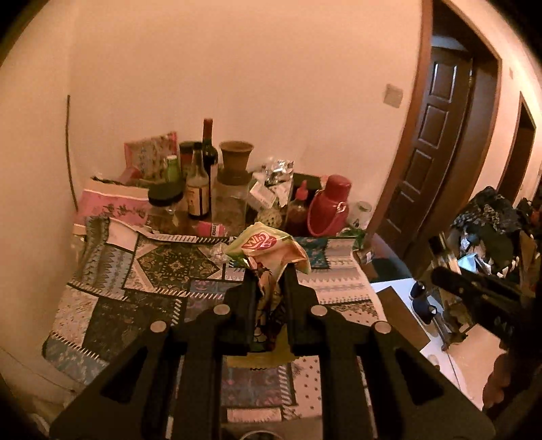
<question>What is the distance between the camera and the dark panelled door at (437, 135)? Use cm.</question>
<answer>108.7 centimeters</answer>
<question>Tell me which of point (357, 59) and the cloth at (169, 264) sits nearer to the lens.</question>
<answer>The cloth at (169, 264)</answer>
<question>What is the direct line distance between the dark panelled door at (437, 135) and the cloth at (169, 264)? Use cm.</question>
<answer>177.2 centimeters</answer>
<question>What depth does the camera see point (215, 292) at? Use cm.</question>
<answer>39.8 centimeters</answer>
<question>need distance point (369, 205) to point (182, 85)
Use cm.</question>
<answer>88.0 centimeters</answer>
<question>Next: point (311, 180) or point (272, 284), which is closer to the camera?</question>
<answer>Point (272, 284)</answer>
